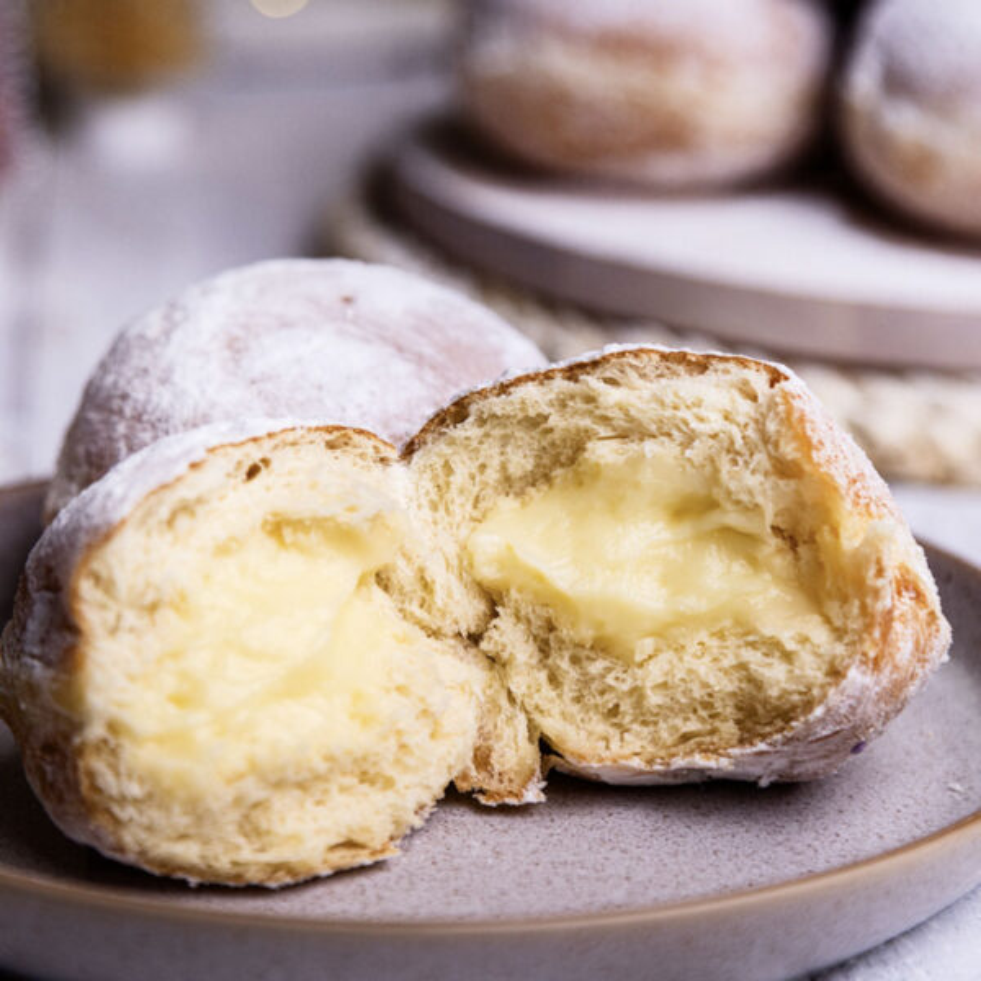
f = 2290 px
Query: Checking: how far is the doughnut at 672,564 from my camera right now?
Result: 352 millimetres.
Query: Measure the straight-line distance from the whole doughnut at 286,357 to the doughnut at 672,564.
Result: 84 millimetres.
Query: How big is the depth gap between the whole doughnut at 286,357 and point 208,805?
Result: 73 millimetres.
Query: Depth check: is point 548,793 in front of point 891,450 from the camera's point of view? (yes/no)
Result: Yes.
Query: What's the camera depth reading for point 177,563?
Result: 327 millimetres.
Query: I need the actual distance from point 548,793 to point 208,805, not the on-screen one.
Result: 57 millimetres.
